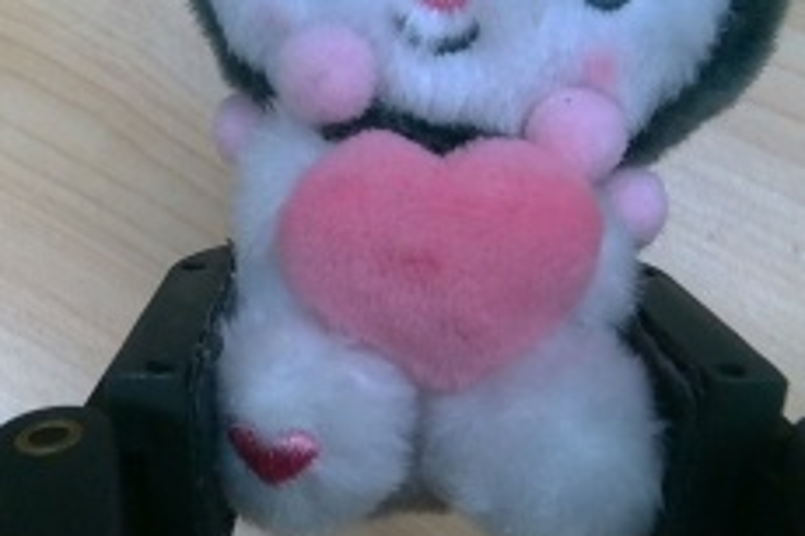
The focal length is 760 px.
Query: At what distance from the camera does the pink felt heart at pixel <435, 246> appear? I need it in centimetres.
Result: 6.1cm from the camera.
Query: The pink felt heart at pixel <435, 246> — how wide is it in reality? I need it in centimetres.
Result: Looks like 2.5cm.
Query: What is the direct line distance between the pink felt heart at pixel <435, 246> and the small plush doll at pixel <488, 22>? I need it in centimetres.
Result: 2.0cm or so.
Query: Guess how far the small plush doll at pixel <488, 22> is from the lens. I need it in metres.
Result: 0.065m from the camera.
